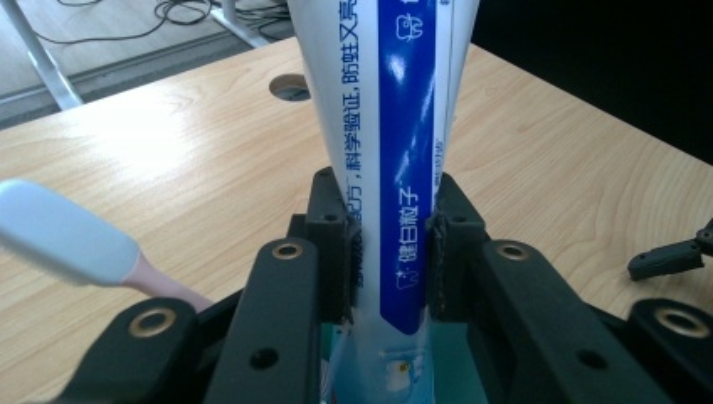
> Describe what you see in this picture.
Your black gripper is holding a white and blue tube with Chinese writing above a light wood-grain surface, with a pale blue and pink handled object to the left and cables on the floor behind.
> Can you tell how far point (234, 66) is from the camera? Tell me briefly.
Roughly 14.9 inches.
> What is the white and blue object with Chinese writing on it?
It looks like a tube of toothpaste.
> From the viewpoint of this shot, is point (177, 53) under 110 inches away? True or false?
true
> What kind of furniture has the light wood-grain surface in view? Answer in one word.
Table
> Measure how far point (163, 58) and the hair brush at (74, 244) are from each other. Tell me briefly.
Straight line: 64.6 inches.
